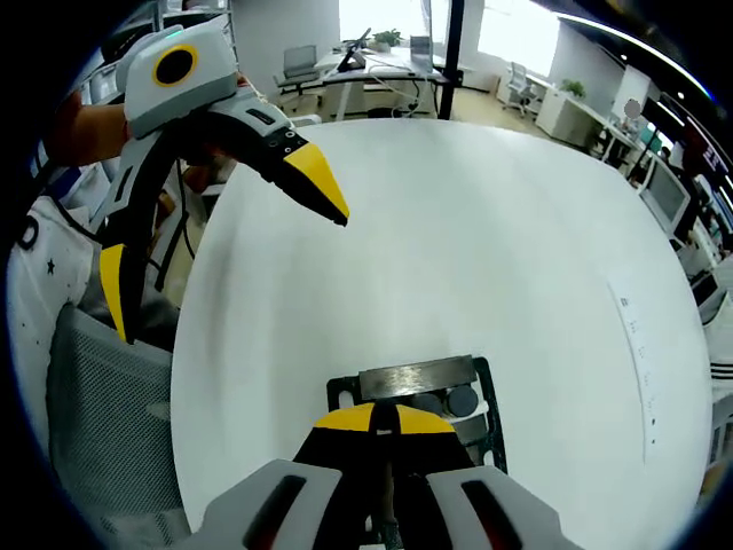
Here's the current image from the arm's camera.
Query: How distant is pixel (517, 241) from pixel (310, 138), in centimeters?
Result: approx 41.0 cm
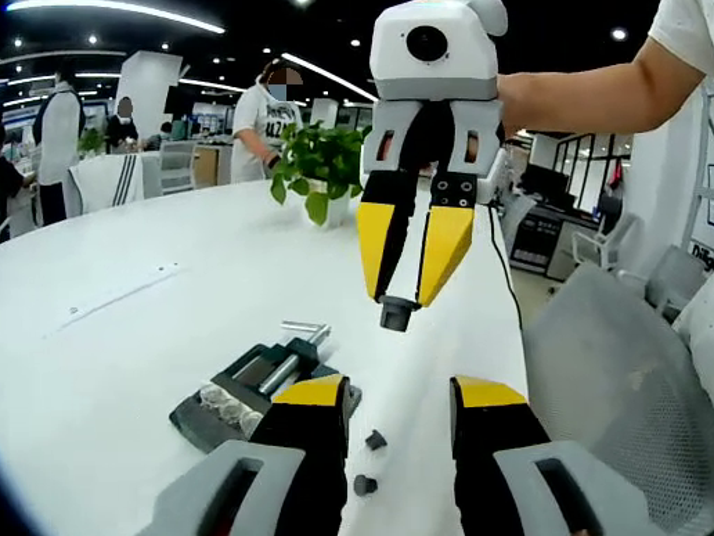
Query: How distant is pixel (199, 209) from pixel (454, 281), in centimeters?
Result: approx 77.2 cm
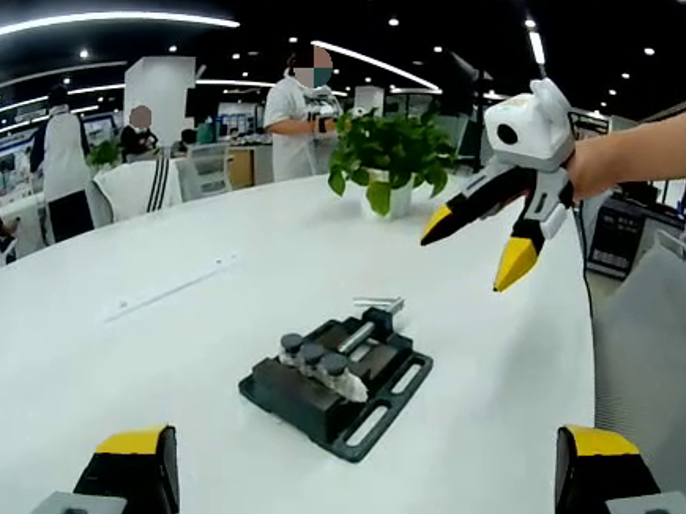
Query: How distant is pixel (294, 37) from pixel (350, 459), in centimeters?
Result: approx 603.0 cm
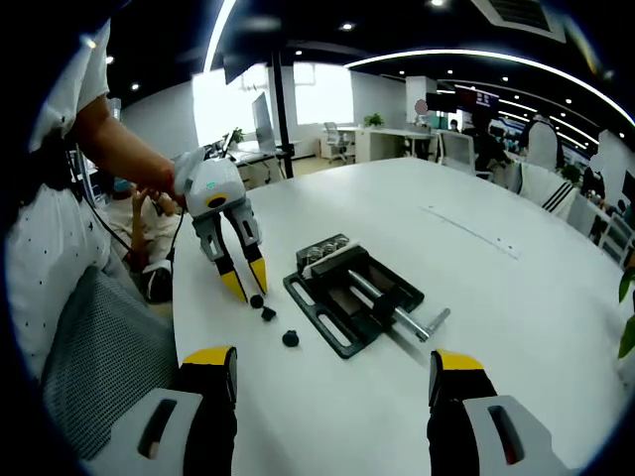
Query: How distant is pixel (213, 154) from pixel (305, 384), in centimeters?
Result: approx 311.5 cm
